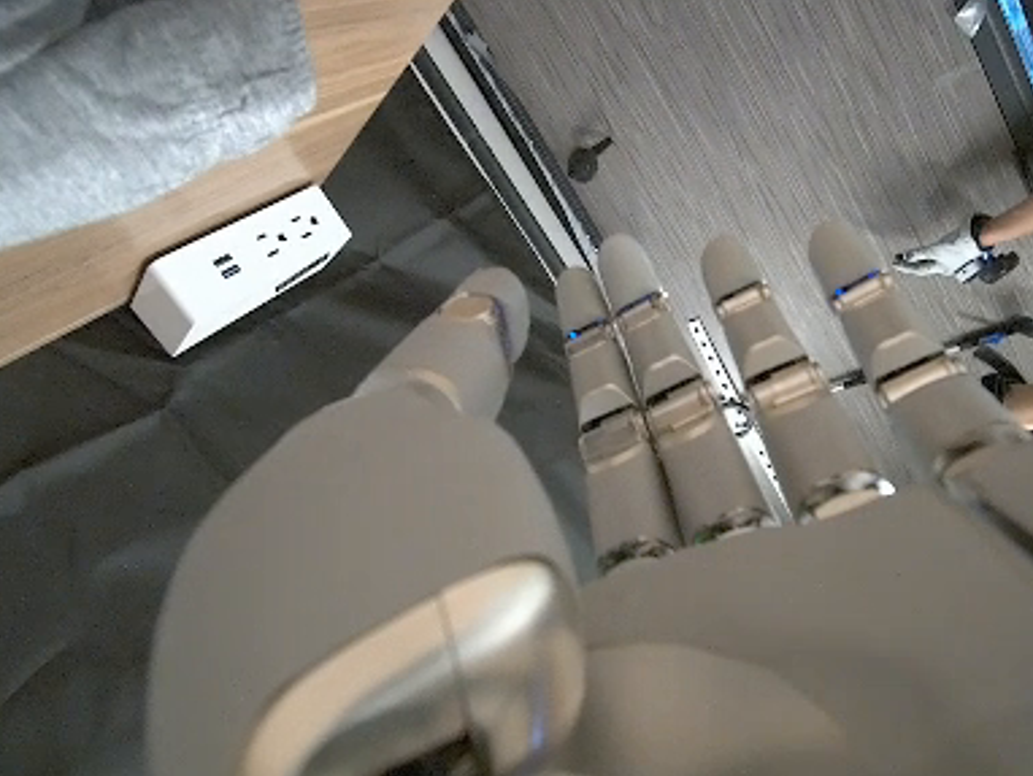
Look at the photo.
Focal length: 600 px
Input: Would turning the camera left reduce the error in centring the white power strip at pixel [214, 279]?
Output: Yes
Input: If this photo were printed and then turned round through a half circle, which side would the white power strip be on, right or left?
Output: Right
